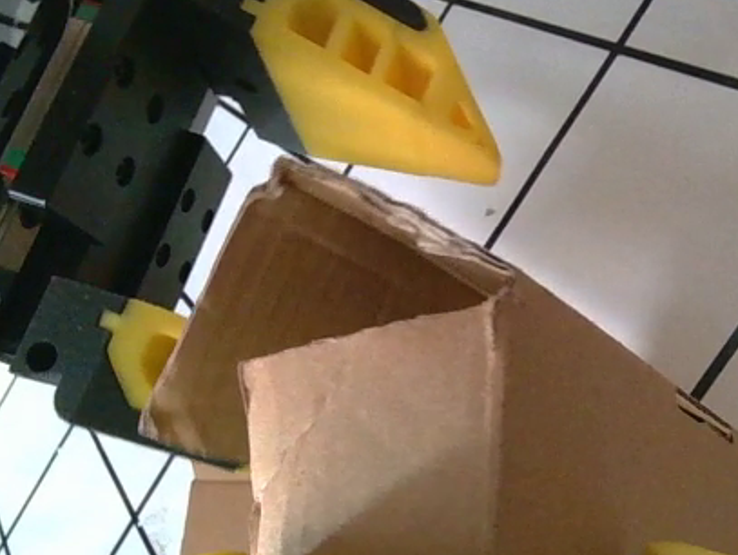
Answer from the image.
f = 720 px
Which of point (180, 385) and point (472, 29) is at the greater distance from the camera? I think point (472, 29).
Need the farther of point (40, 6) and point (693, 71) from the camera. My answer is point (693, 71).
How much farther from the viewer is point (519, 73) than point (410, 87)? Depth difference is 12.3 cm.
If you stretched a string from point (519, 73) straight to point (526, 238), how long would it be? About 7.6 cm, straight-line.
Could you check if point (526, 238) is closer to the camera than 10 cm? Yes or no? no
